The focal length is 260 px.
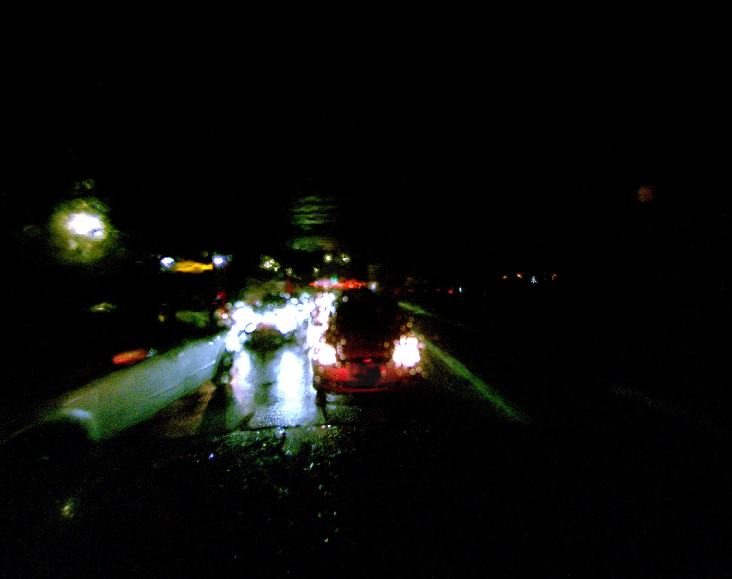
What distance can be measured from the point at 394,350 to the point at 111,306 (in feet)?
49.1

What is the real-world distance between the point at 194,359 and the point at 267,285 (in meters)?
4.82

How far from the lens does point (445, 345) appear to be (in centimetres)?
672

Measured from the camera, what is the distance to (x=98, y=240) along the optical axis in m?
11.5

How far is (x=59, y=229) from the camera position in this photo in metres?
10.0

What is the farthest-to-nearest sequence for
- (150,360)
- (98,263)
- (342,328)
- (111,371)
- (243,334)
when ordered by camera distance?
(98,263), (243,334), (342,328), (150,360), (111,371)

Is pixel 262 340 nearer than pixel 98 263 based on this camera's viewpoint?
Yes

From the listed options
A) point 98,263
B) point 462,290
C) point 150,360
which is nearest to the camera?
point 150,360

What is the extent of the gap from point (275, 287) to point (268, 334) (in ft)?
4.94

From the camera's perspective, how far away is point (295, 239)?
17547mm

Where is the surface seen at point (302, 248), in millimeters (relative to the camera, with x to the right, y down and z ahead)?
(-5234, -3573, 20797)

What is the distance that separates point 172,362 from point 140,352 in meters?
0.45

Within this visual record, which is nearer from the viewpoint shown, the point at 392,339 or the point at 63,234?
the point at 392,339

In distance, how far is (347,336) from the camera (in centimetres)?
447

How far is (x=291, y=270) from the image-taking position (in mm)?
75493

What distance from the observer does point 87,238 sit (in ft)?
36.3

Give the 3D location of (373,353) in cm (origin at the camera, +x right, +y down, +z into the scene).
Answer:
(8, 87, 371)

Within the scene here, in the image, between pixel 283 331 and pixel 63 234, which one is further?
pixel 63 234

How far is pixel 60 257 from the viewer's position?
396 inches

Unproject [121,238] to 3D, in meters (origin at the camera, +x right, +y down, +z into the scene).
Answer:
(-12.13, -2.67, 12.70)

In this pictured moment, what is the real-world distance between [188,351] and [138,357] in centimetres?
71

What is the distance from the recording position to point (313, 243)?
18.8 metres

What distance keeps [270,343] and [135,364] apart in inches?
224
